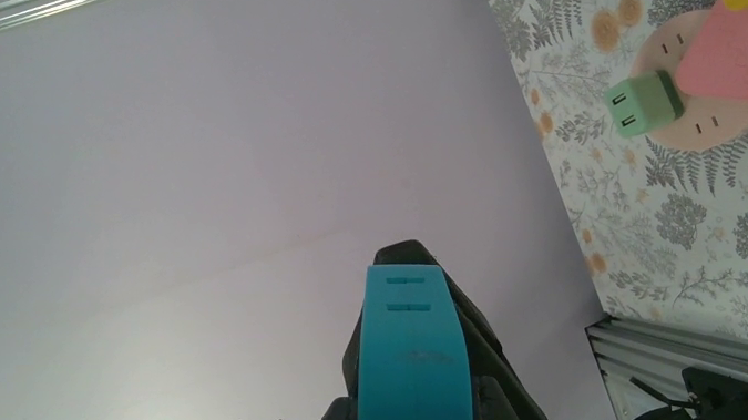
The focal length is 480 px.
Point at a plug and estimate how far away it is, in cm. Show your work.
Position in the image: (644, 104)
Edge pixels: (634, 77), (654, 129)
Span in pixels = sqrt((654 - 634)**2 + (129 - 77)**2) = 56 px
Physical span ~ 4.1 cm
Distance from the camera = focal length * physical span / span in pixels = 480 * 4.1 / 56 = 35.1 cm
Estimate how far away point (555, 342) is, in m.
0.742
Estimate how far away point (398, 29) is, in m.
0.716
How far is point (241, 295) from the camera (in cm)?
69.3
